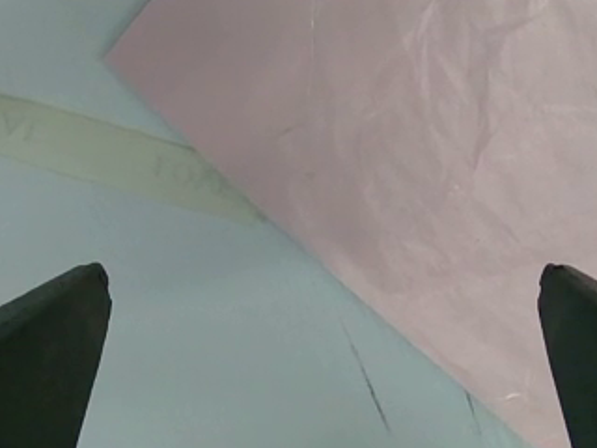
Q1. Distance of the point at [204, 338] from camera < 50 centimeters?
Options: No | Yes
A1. Yes

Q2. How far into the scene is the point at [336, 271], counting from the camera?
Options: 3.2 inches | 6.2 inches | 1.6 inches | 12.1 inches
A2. 12.1 inches

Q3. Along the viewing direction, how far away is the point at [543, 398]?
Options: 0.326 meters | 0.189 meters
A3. 0.326 meters

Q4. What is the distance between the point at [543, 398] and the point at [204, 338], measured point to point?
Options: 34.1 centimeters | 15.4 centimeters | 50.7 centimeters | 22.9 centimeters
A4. 15.4 centimeters

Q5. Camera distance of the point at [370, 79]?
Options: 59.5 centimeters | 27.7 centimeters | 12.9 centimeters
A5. 27.7 centimeters

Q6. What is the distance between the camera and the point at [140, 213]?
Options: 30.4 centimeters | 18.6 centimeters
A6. 30.4 centimeters

